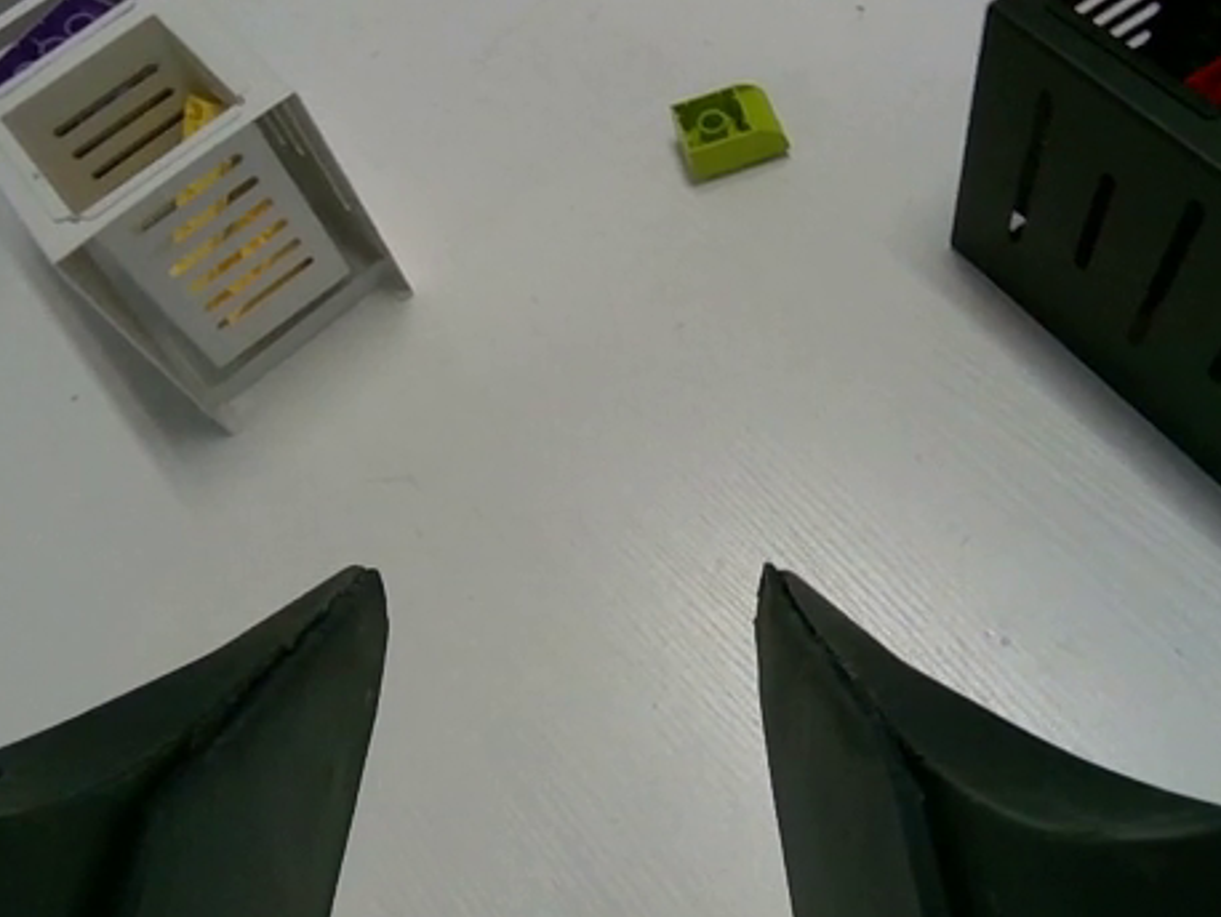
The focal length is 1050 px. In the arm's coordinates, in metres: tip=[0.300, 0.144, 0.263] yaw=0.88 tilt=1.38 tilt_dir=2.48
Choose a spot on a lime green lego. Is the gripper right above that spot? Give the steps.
Lime green lego: at (729, 129)
Going straight down, the gripper lands at: (712, 854)
Gap right in the picture: about 0.021 m
Gap up in the picture: about 0.320 m
Picture right, in the arm's axes = (cos(yaw), sin(yaw)) = (cos(0.88), sin(0.88)) = (0.637, 0.771)
Picture up, in the arm's axes = (-sin(yaw), cos(yaw)) = (-0.771, 0.637)
Move = gap right * picture right + gap up * picture up = 0.021 * (0.637, 0.771) + 0.320 * (-0.771, 0.637) = (-0.233, 0.220) m
Goal = tip + move = (0.300, 0.144) + (-0.233, 0.220) = (0.067, 0.364) m
Distance to move = sqrt((-0.233)^2 + 0.220^2) = 0.320 m
Lined up (within 0.02 m)? 0.320 >= 0.02, so no
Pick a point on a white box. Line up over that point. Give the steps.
White box: at (219, 241)
Going straight down, the gripper lands at: (712, 854)
Gap right in the picture: about -0.183 m
Gap up in the picture: about 0.224 m
Picture right, in the arm's axes = (cos(yaw), sin(yaw)) = (cos(0.88), sin(0.88)) = (0.637, 0.771)
Picture up, in the arm's axes = (-sin(yaw), cos(yaw)) = (-0.771, 0.637)
Move = gap right * picture right + gap up * picture up = -0.183 * (0.637, 0.771) + 0.224 * (-0.771, 0.637) = (-0.289, 0.002) m
Goal = tip + move = (0.300, 0.144) + (-0.289, 0.002) = (0.011, 0.146) m
Distance to move = sqrt((-0.289)^2 + 0.002^2) = 0.289 m
Lined up before moving (within 0.02 m)? 0.289 >= 0.02, so no
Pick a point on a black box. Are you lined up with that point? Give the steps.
Black box: at (1214, 169)
Going straight down, the gripper lands at: (712, 854)
Gap right in the picture: about 0.163 m
Gap up in the picture: about 0.164 m
Picture right, in the arm's axes = (cos(yaw), sin(yaw)) = (cos(0.88), sin(0.88)) = (0.637, 0.771)
Picture up, in the arm's axes = (-sin(yaw), cos(yaw)) = (-0.771, 0.637)
Move = gap right * picture right + gap up * picture up = 0.163 * (0.637, 0.771) + 0.164 * (-0.771, 0.637) = (-0.023, 0.230) m
Goal = tip + move = (0.300, 0.144) + (-0.023, 0.230) = (0.277, 0.374) m
Distance to move = sqrt((-0.023)^2 + 0.230^2) = 0.231 m
Lined up (within 0.02 m)? 0.231 >= 0.02, so no
